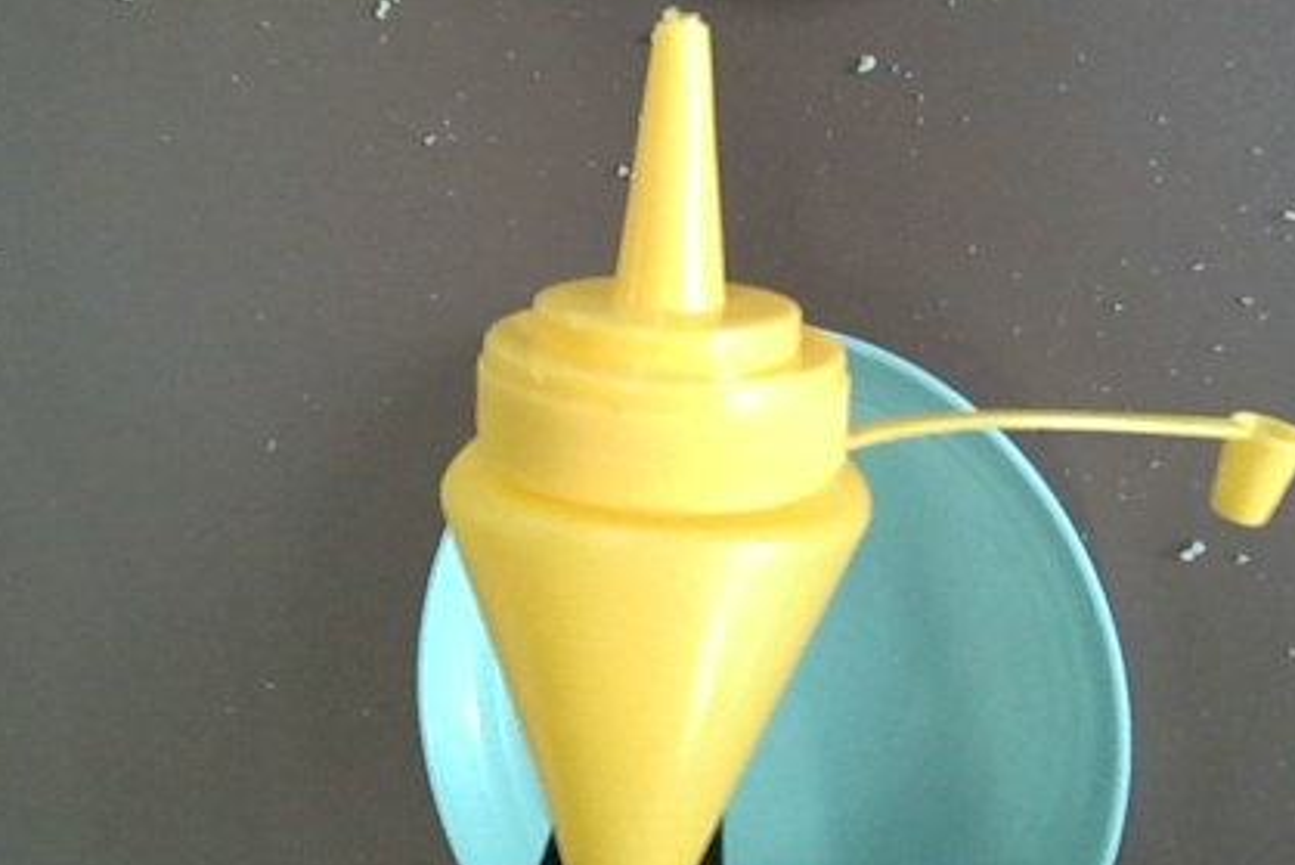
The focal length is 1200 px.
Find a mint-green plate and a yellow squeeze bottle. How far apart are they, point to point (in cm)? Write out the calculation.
Mint-green plate: pixel (943, 767), depth ≈ 30.3 cm
Yellow squeeze bottle: pixel (652, 500), depth ≈ 11.5 cm
Difference across the image ≈ 10.3 cm
Depth difference = 30.3 − 11.5 = 18.8 cm
Total distance = √(difference across the image² + depth difference²) = √(10.3² + 18.8²) = 21.4 cm
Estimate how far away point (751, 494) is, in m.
0.117
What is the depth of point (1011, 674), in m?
0.295
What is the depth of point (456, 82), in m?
0.384
